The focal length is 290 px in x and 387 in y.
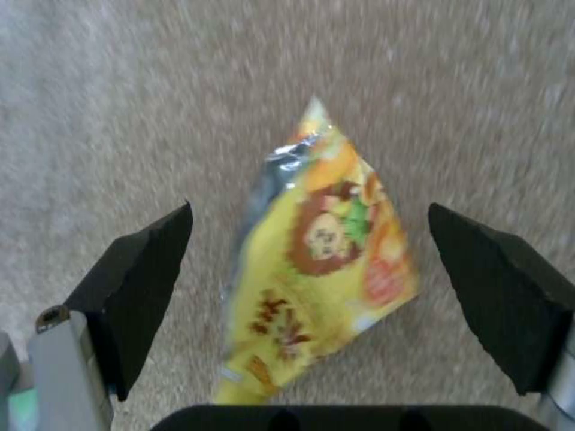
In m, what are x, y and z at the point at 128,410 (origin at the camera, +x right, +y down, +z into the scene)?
(-0.111, 0.101, 0.199)

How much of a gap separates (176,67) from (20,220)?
0.17 m

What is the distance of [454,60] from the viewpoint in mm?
172

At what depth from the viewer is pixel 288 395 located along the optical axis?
0.549 ft

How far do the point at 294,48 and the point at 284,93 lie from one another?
2.5 cm

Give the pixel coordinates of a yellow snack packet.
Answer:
(317, 257)

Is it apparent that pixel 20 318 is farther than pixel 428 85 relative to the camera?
Yes

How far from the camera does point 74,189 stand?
241 mm

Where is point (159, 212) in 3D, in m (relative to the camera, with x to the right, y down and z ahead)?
(-0.096, -0.002, 0.215)

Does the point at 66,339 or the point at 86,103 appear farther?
the point at 86,103

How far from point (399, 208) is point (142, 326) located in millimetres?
140

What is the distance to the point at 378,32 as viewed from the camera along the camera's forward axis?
0.613ft

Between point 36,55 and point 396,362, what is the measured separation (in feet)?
1.20

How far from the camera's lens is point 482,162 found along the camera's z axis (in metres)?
0.16

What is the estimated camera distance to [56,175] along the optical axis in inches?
9.78

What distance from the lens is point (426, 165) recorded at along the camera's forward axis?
6.66 inches

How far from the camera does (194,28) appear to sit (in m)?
0.23

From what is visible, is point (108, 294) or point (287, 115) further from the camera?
point (287, 115)
